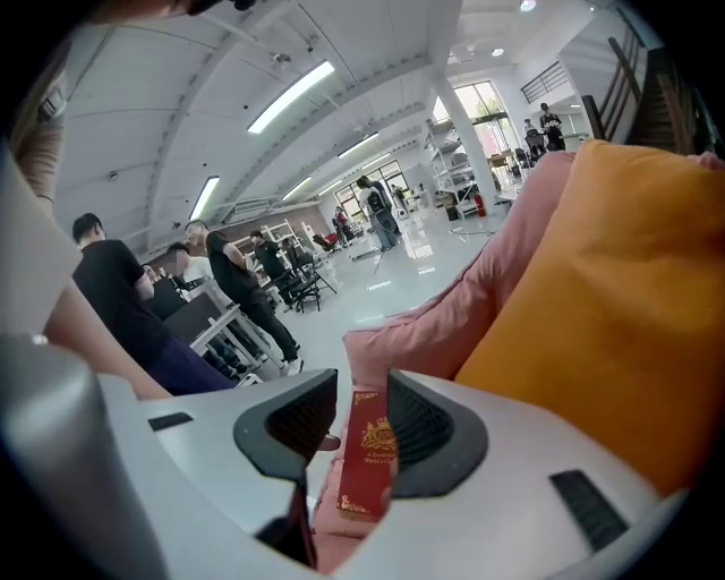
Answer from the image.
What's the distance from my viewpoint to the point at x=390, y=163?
4.340 m.
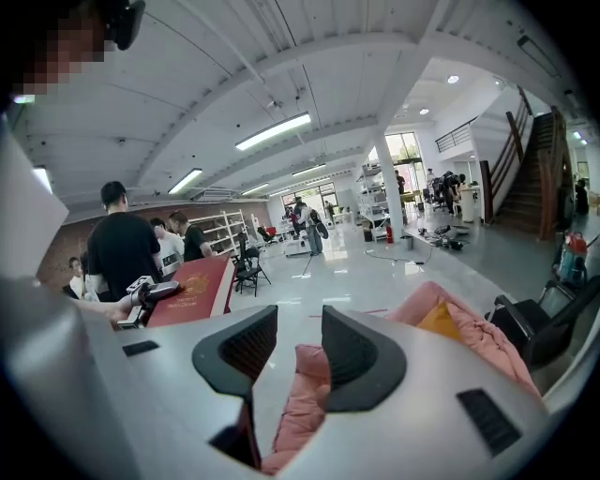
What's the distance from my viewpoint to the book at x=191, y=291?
0.248 m.
